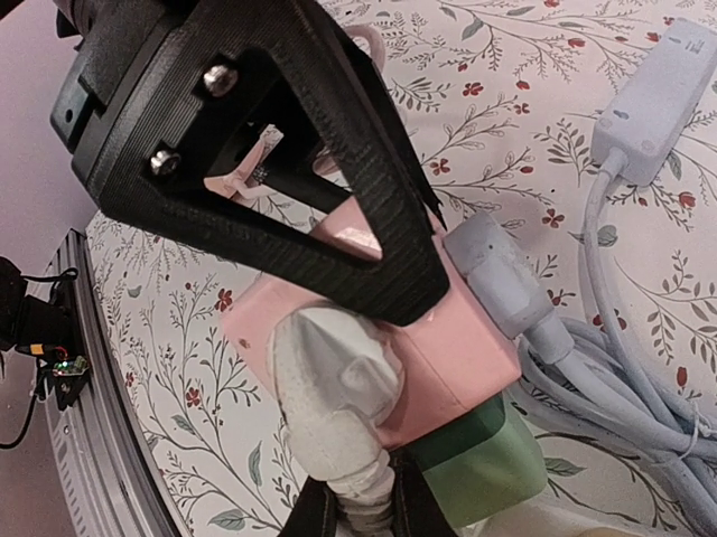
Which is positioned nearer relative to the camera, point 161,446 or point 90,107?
point 90,107

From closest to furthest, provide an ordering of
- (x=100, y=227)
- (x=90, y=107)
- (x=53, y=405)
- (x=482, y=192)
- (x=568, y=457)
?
(x=90, y=107)
(x=568, y=457)
(x=482, y=192)
(x=53, y=405)
(x=100, y=227)

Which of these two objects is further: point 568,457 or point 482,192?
point 482,192

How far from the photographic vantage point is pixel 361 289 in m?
0.08

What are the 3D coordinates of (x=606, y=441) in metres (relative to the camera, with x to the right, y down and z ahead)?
(0.115, 0.082, 0.140)

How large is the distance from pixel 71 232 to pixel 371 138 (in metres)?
0.64

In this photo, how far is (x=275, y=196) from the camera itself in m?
0.30

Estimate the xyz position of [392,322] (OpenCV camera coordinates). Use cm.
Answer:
(0.7, 1.2, 8.2)

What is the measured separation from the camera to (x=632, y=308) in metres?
0.16

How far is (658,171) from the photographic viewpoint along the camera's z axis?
17.1 cm

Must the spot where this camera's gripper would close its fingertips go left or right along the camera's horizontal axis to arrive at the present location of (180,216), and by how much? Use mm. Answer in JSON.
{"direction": "left", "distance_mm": 39}

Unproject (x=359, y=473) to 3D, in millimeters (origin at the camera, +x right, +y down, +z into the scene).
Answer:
(0, 40, 66)

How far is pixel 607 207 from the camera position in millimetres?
185

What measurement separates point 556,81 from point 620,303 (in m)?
0.17

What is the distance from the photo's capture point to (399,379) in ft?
0.26

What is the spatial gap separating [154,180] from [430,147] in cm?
21.6

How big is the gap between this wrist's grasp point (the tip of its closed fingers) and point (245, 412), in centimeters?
16.0

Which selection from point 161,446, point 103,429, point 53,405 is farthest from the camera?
point 53,405

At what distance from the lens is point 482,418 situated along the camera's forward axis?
0.301ft

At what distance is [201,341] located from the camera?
0.27 m

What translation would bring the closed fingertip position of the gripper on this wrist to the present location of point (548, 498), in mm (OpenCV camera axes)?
(86, 55, 47)

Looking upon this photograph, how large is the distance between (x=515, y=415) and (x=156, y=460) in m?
0.27

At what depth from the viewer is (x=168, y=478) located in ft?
0.75

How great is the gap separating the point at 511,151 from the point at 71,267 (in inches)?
22.18

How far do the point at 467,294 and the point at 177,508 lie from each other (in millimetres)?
264

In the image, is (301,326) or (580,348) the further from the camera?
(580,348)

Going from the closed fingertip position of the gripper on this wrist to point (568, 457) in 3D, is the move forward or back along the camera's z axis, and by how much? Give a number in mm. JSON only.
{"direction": "forward", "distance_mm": 52}
